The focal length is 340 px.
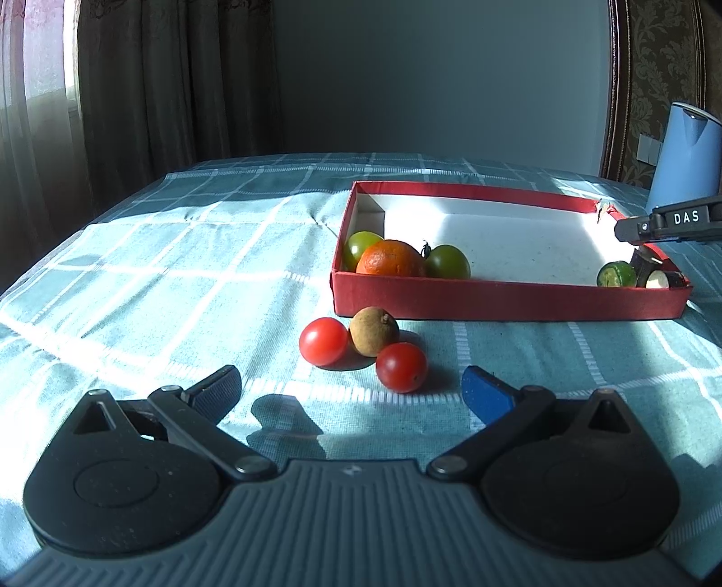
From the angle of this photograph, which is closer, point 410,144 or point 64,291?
point 64,291

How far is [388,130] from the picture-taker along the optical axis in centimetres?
113.6

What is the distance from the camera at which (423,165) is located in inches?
21.81

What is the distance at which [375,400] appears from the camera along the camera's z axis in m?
0.160

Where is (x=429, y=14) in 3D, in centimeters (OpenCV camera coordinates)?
(26.2, -93.0, 85.0)

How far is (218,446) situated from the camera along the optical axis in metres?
0.066

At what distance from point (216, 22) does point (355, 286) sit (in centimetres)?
107.6

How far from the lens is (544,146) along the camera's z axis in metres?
0.947

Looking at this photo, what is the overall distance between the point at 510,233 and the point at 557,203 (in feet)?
0.314

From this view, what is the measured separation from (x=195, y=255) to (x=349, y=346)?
0.191 metres

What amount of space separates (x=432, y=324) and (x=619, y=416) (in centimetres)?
14.6

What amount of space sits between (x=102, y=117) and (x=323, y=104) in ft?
2.663

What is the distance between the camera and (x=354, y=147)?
1.216 m

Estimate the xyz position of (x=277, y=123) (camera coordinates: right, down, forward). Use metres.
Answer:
(-0.306, -0.661, 1.232)

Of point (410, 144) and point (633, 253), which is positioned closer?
point (633, 253)

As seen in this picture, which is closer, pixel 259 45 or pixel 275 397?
pixel 275 397

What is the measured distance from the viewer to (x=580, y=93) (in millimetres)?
785

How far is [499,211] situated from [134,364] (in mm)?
372

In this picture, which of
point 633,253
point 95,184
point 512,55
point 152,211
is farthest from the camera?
point 512,55

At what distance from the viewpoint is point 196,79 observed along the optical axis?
0.796 metres

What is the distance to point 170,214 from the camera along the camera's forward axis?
0.383m

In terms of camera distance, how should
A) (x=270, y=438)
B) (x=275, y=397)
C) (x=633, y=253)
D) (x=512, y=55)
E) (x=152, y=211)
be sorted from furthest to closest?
(x=512, y=55), (x=152, y=211), (x=633, y=253), (x=275, y=397), (x=270, y=438)

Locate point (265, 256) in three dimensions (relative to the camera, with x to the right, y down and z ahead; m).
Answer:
(-0.077, -0.026, 0.286)
